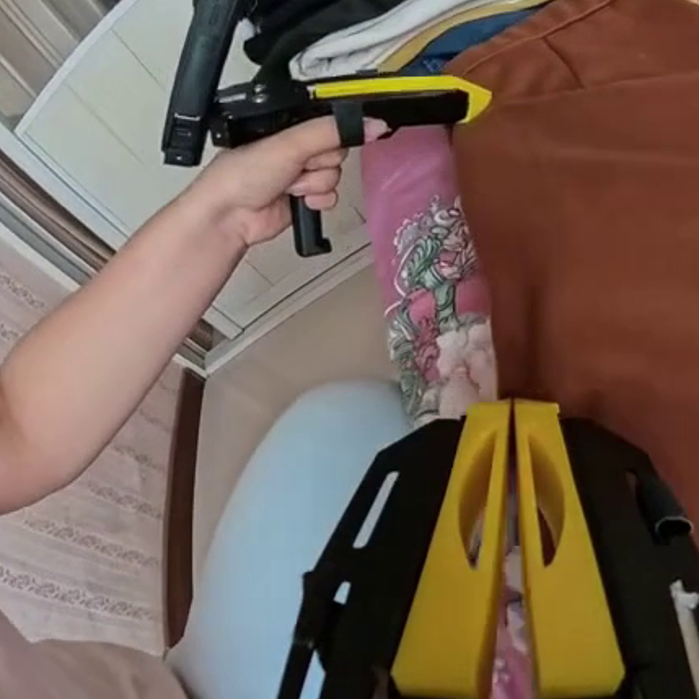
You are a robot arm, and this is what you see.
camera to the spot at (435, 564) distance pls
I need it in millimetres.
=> 72 mm from the camera.
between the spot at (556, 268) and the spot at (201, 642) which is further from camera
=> The spot at (201, 642) is farther.
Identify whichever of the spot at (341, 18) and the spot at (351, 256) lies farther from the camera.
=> My answer is the spot at (351, 256).
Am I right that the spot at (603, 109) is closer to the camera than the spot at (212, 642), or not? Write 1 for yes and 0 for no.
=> 1
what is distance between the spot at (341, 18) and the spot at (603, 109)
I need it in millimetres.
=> Roughly 337 mm in a straight line.
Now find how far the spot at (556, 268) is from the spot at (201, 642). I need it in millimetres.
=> Around 423 mm, point to point.
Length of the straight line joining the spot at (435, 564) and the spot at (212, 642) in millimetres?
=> It comes to 382 mm.
